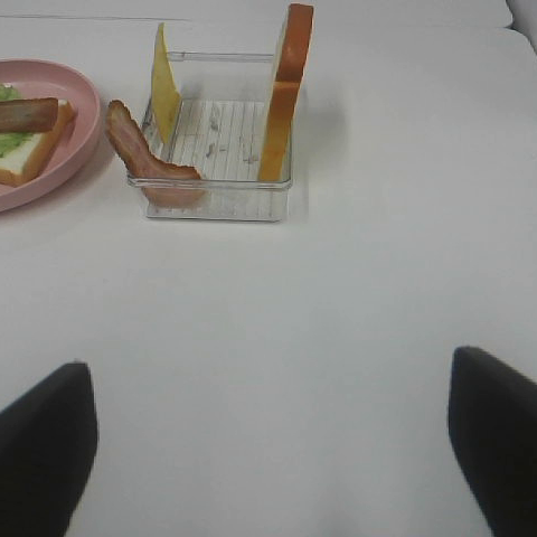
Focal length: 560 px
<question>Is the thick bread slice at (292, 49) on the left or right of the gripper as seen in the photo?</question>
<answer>I'd say right.</answer>
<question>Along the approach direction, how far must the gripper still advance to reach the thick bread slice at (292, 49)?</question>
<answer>Around 35 centimetres to go.</answer>
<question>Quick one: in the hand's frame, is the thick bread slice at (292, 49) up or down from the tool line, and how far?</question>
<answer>Go 6 centimetres up.</answer>
